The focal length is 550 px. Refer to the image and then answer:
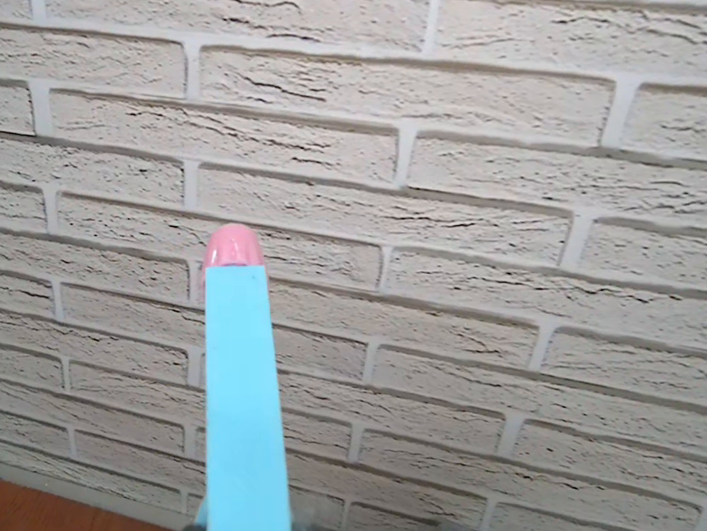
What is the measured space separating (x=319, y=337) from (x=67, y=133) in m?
0.292

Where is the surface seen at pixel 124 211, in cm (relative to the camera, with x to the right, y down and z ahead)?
(-21.8, -4.8, 49.1)

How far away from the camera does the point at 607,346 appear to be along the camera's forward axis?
1.660 feet

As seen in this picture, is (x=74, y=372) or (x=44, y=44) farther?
(x=74, y=372)

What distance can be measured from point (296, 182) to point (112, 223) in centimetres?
18.5

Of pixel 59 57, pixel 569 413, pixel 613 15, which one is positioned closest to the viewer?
pixel 613 15

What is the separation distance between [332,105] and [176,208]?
6.60 inches

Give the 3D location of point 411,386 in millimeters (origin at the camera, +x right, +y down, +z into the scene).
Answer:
(49, 104, 539)

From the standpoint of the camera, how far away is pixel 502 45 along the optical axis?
413 mm

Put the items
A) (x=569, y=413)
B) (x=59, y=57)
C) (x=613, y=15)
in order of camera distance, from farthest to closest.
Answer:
(x=569, y=413)
(x=59, y=57)
(x=613, y=15)

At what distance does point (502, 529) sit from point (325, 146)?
0.405 metres

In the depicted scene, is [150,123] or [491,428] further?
[491,428]

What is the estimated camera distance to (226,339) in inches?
4.12

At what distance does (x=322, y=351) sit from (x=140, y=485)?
0.954 ft

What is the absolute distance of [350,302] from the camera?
509 millimetres

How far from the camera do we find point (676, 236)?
0.463m

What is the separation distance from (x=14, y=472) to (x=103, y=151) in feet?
1.399

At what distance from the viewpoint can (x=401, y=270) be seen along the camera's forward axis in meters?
0.492

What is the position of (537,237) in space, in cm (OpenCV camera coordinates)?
(14.0, -2.2, 47.1)

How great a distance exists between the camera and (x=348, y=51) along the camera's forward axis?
420 millimetres

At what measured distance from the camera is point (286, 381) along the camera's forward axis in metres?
0.549

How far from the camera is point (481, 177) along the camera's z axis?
0.454m

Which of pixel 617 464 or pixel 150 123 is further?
pixel 617 464
